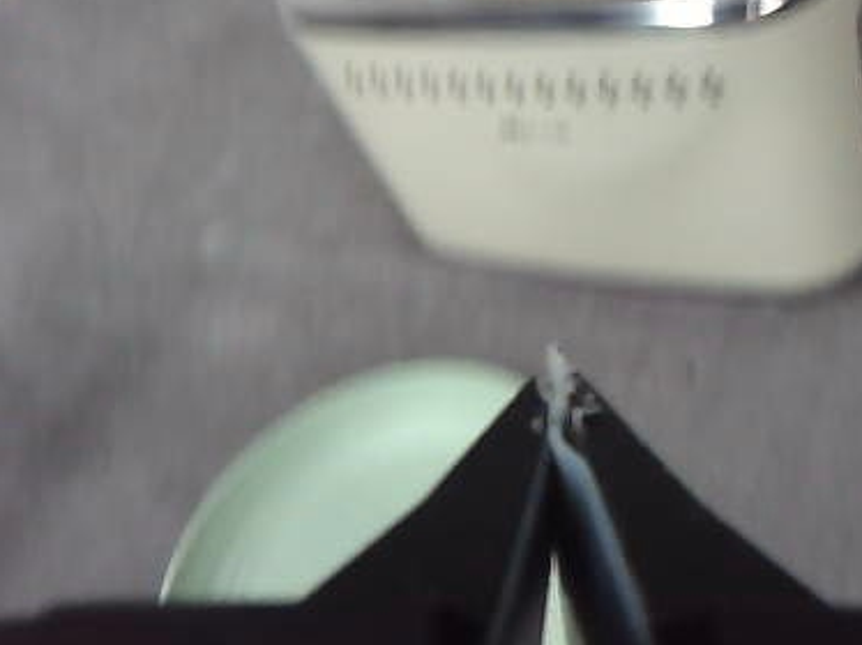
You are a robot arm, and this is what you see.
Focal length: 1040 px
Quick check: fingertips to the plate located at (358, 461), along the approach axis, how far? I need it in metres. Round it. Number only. 0.29
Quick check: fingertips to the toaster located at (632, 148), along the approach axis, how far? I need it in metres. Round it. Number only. 0.28
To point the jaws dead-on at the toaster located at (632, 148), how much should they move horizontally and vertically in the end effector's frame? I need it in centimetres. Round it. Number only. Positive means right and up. (3, -6)
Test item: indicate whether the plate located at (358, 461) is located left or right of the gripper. left
